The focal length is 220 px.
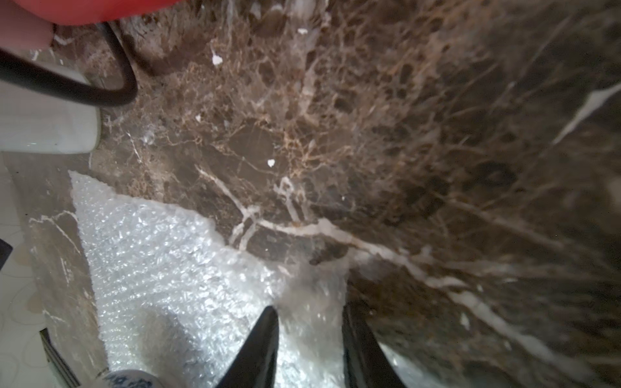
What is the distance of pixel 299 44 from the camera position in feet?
0.286

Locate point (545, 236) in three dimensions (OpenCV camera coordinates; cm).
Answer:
(6.7, 1.2, 6.2)

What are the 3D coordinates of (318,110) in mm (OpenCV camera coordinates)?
(4, -31, 88)

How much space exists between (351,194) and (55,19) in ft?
0.721

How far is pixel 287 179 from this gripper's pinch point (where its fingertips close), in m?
0.058

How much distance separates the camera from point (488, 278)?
70 millimetres

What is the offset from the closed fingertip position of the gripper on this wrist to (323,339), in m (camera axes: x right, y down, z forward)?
(0.006, 0.016, 0.011)

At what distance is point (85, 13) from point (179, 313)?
0.191 metres

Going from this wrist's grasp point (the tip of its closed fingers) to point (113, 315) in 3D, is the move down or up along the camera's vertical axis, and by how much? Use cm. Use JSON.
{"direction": "down", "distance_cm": 7.6}

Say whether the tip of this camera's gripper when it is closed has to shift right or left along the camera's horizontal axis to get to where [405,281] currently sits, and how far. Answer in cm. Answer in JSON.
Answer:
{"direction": "right", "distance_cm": 3.6}

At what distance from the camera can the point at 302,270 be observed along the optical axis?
0.345 feet

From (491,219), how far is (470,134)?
25 mm

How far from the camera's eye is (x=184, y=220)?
0.476 ft

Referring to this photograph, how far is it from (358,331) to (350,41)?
96 mm

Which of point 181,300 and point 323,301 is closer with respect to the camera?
point 323,301

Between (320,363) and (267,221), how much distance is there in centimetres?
7.1

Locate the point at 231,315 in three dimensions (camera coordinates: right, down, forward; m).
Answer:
(-0.049, 0.072, 0.138)

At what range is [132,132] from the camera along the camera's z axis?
159mm

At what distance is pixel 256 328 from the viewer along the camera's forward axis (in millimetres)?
79

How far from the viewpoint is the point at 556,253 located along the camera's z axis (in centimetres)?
6.1

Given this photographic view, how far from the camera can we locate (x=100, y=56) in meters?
0.163

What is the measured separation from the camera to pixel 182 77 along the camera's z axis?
0.124 m

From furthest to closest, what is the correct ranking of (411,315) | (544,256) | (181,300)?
(181,300) → (411,315) → (544,256)

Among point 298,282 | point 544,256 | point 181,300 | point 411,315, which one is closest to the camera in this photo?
point 544,256

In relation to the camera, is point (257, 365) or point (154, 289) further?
point (154, 289)

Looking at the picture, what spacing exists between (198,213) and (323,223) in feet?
0.285
